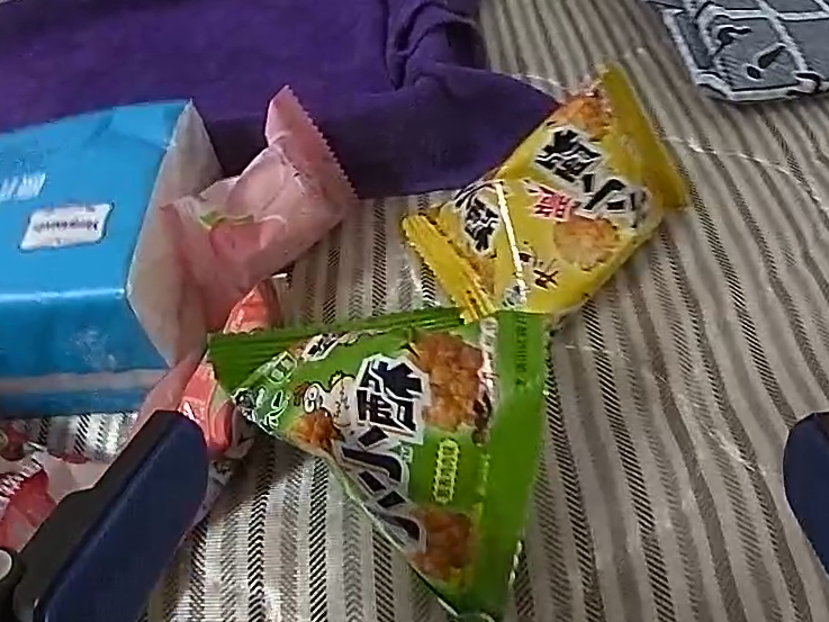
The physical width of the yellow cracker packet at (530, 237) comes out to 4.5 centimeters.
Comparing the yellow cracker packet at (530, 237) and the green packet at (424, 411), the more distant object is the yellow cracker packet.
The segment joining the yellow cracker packet at (530, 237) and the green packet at (424, 411) has a length of 7.4 centimeters.
Based on the photo, the length of the yellow cracker packet at (530, 237) is estimated at 7.9 centimeters.
